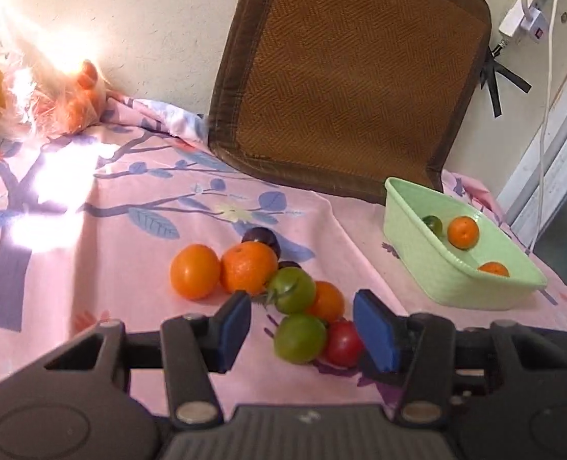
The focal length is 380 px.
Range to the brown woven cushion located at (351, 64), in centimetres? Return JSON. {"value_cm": 44.5}
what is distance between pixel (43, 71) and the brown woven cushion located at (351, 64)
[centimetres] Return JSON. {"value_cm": 35.7}
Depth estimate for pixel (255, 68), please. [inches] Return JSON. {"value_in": 16.6}
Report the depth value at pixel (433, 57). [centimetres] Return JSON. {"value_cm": 46.3}
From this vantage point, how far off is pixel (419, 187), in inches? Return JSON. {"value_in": 16.8}
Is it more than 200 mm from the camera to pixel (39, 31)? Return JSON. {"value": true}
